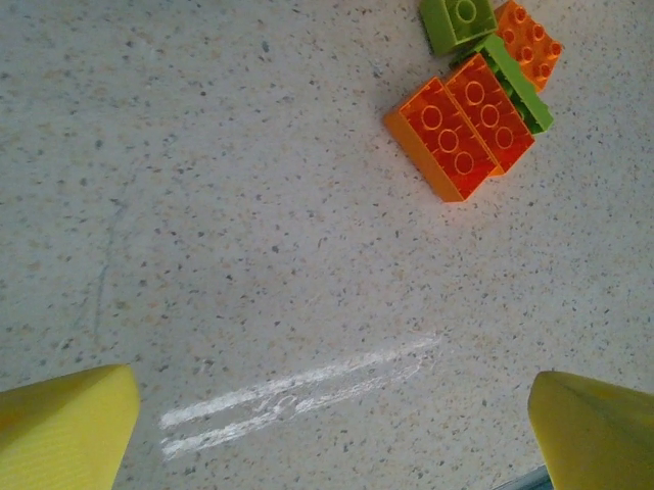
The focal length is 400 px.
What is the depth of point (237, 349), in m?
0.208
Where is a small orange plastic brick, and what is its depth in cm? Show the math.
Position in the image: (480, 96)
Opposite edges: (459, 68), (516, 160)
Size in pixels = √((516 − 459)² + (160 − 68)²) = 108 px
Actual size ≈ 6.3 cm
Distance from the camera = focal length × actual size / size in pixels = 400 × 6.3 / 108 = 23.3 cm
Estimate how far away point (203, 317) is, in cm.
20.2
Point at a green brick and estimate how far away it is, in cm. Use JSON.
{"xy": [455, 22], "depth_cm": 22.0}
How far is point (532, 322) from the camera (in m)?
0.273
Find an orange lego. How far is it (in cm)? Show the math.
Position in the image: (439, 138)
Opposite edges: (409, 98), (476, 188)
Size in pixels = √((476 − 409)² + (188 − 98)²) = 112 px
Actual size ≈ 6.3 cm
Distance from the camera = focal length × actual size / size in pixels = 400 × 6.3 / 112 = 22.5 cm
